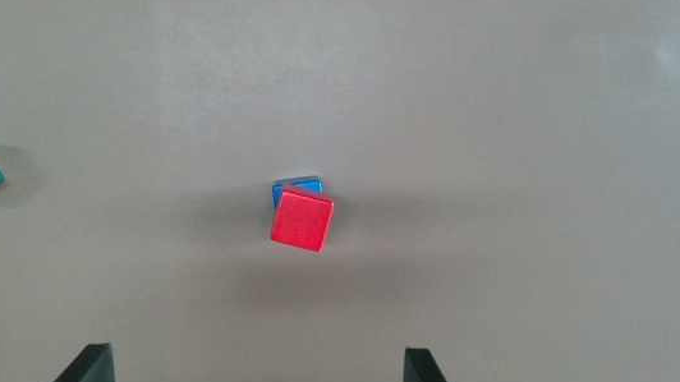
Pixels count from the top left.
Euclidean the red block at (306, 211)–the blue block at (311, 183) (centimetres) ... 5.1
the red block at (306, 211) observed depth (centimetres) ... 45.4
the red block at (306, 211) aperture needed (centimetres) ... 5.0
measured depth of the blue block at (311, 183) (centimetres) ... 49.9
